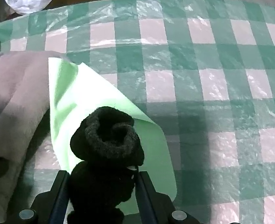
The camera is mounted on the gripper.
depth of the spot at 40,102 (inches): 7.2
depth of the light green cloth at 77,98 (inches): 7.9
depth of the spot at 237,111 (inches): 7.7
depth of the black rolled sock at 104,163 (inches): 3.9
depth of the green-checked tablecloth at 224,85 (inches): 8.1
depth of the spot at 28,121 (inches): 6.7
